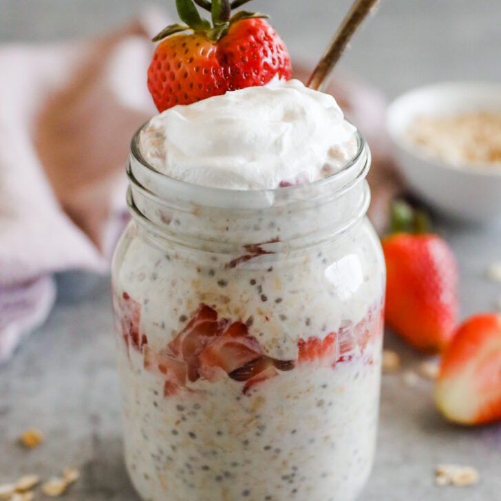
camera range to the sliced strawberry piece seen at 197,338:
12.2 inches
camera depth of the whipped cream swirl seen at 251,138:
11.8 inches
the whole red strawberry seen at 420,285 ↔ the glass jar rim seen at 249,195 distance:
6.2 inches
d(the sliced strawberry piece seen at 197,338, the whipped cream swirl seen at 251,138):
2.3 inches
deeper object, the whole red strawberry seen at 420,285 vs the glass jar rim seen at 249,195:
the whole red strawberry
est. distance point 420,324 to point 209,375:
5.7 inches
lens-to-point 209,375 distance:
12.3 inches
